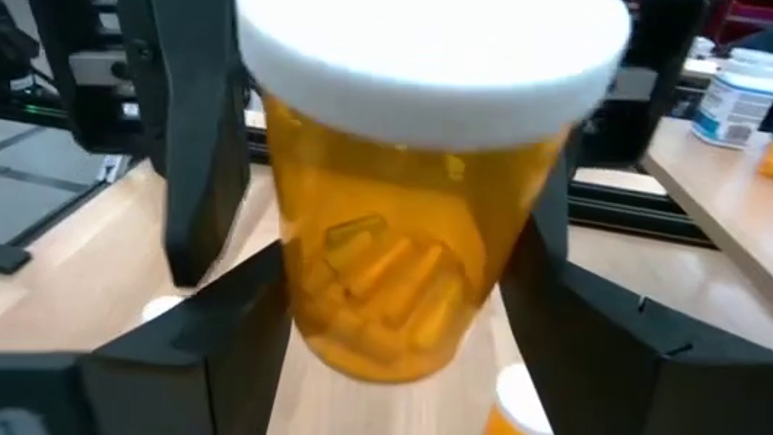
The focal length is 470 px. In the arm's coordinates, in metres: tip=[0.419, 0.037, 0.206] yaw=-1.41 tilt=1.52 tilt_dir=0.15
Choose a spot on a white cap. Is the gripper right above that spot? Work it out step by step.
White cap: at (430, 35)
Spot straight below the gripper: below the image
Error right in the image ≈ -0.007 m
Error up in the image ≈ -0.034 m (measured in the arm's xy plane; from this camera angle, the point appears above the landing spot)
Image right, in the arm's axes = (cos(yaw), sin(yaw)) = (cos(-1.41), sin(-1.41)) = (0.160, -0.987)
Image up, in the arm's axes = (-sin(yaw), cos(yaw)) = (0.987, 0.160)
Move = error right × image right + error up × image up = -0.007 × (0.160, -0.987) + (-0.034) × (0.987, 0.160) = (-0.035, 0.001) m
Target = tip + move = (0.419, 0.037) + (-0.035, 0.001) = (0.384, 0.038) m
Distance to move = √((-0.035)² + 0.001²) = 0.035 m
Lined up (within 0.02 m)? 0.035 ≥ 0.02, so no
